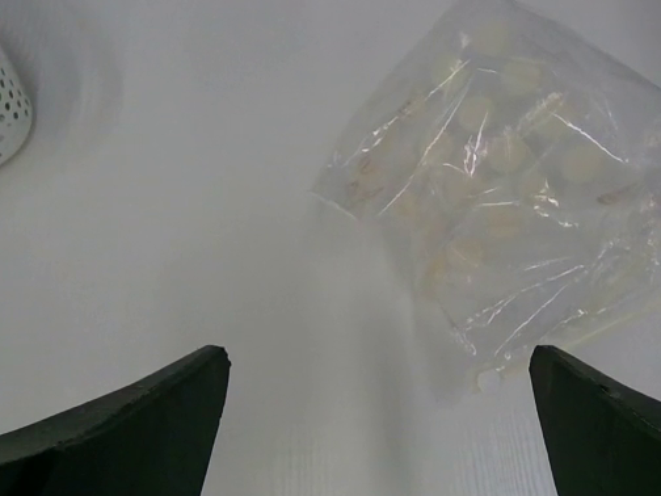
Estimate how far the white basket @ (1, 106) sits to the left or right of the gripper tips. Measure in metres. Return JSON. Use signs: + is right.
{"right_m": -0.298}

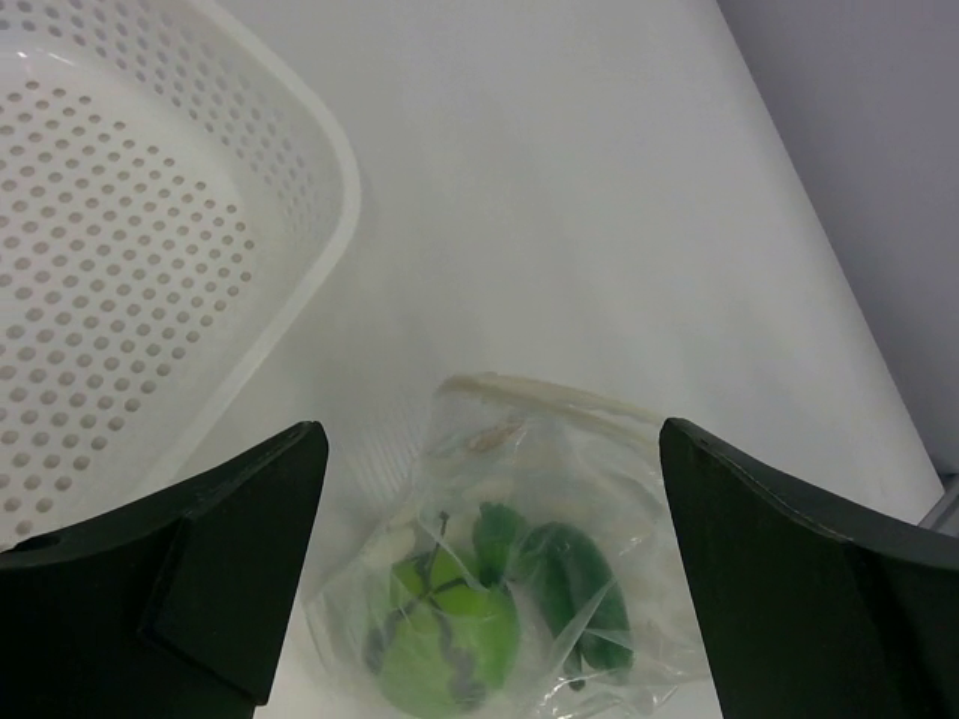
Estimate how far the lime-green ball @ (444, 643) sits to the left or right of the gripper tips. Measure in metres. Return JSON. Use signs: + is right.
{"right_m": -0.022}

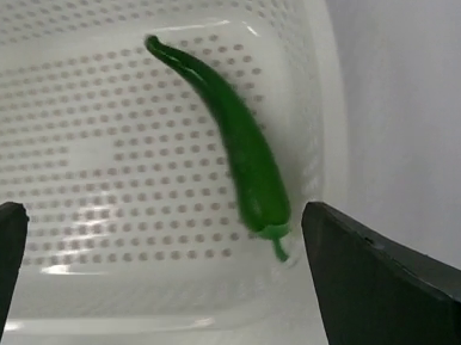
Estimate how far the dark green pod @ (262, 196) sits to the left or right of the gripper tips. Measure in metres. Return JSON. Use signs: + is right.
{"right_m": 0.057}

